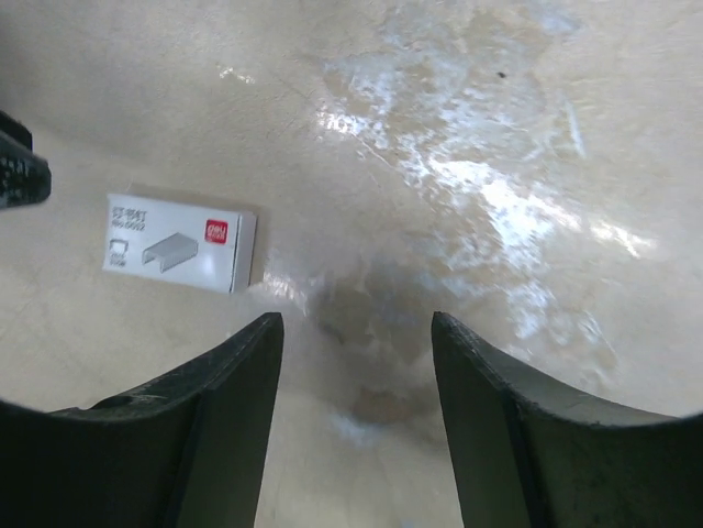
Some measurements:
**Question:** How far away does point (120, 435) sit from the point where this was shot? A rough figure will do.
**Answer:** 0.05 m

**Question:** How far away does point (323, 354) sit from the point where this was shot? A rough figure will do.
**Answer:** 0.17 m

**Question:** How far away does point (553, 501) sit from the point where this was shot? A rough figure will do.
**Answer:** 0.06 m

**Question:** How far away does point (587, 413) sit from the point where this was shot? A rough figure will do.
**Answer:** 0.06 m

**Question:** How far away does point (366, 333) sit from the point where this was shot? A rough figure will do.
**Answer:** 0.17 m

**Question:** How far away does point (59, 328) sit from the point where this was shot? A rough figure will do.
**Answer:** 0.19 m

